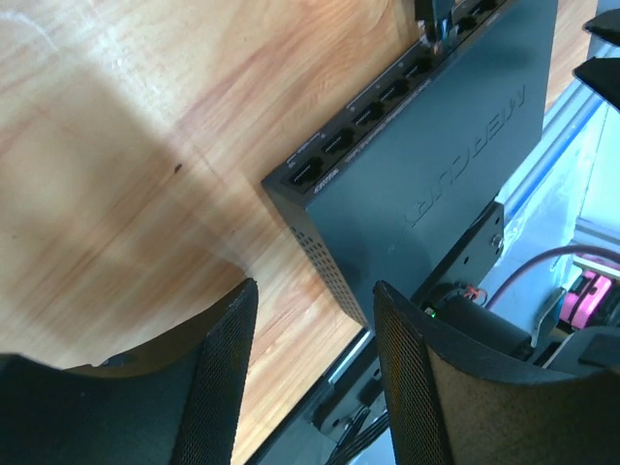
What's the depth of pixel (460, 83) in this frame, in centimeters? About 14.5 cm from the camera.
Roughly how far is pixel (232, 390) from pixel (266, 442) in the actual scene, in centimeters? It comes to 12.8 cm.
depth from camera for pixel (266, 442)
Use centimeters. Depth: 21.3 cm.
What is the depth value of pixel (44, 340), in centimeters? The depth is 10.5 cm.
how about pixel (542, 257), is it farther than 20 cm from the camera yes
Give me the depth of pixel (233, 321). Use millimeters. Somewhere near 109 mm.
